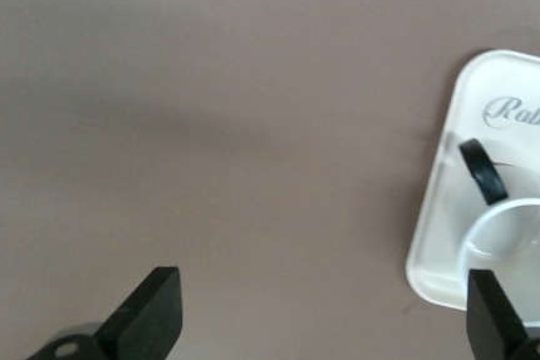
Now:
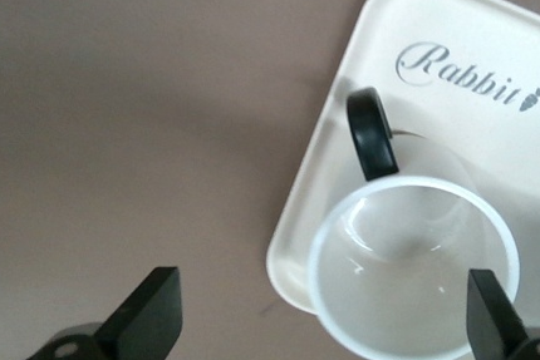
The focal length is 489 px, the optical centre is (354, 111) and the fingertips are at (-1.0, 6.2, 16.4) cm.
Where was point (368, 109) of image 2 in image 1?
[479, 156]
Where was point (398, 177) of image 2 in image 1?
[511, 201]
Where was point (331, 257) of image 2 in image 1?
[467, 261]
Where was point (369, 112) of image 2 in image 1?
[481, 158]
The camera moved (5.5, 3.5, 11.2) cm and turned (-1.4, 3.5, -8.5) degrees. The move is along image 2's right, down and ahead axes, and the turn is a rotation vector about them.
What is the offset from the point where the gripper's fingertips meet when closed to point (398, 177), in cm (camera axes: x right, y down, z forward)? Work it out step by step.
In image 1: (511, 201)
Lens distortion: small
Without the rotation = (511, 201) rotated by (1.4, -3.5, 8.5) degrees = (464, 207)
Parallax in x = 464 − 398 = 66 px
Pixels from centre = 464 − 354 = 110 px
Depth = (focal length × move right − pixels from centre × move ahead) / parallax = (489 × 5.5 − 110 × 11.2) / 66 = (2689.5 − 1232) / 66 = 1457.5 / 66 = 22.1 cm
Right of the camera = (x − centre x) × depth / focal length = (398 − 354) × 22.1 / 489 = 2.0 cm
Down from the camera = (y − centre y) × depth / focal length = (177 − 111) × 22.1 / 489 = 3.0 cm
From the fingertips = (right, down, depth) − fingertips = (2.0, 3.0, 22.1) − (-1.0, 6.2, 16.4) = (3.0, -3.2, 5.7) cm
Between the fingers? no
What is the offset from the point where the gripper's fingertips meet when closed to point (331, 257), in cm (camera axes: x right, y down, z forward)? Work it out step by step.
In image 1: (467, 261)
Lens distortion: small
Without the rotation = (467, 261) rotated by (1.4, -3.5, 8.5) degrees = (413, 259)
Parallax in x = 413 − 331 = 82 px
Pixels from centre = 413 − 354 = 59 px
Depth = (focal length × move right − pixels from centre × move ahead) / parallax = (489 × 5.5 − 59 × 11.2) / 82 = (2689.5 − 660.8) / 82 = 2028.7 / 82 = 24.7 cm
Right of the camera = (x − centre x) × depth / focal length = (331 − 354) × 24.7 / 489 = -1.2 cm
Down from the camera = (y − centre y) × depth / focal length = (257 − 111) × 24.7 / 489 = 7.4 cm
From the fingertips = (right, down, depth) − fingertips = (-1.2, 7.4, 24.7) − (-1.0, 6.2, 16.4) = (-0.2, 1.2, 8.3) cm
Between the fingers? no
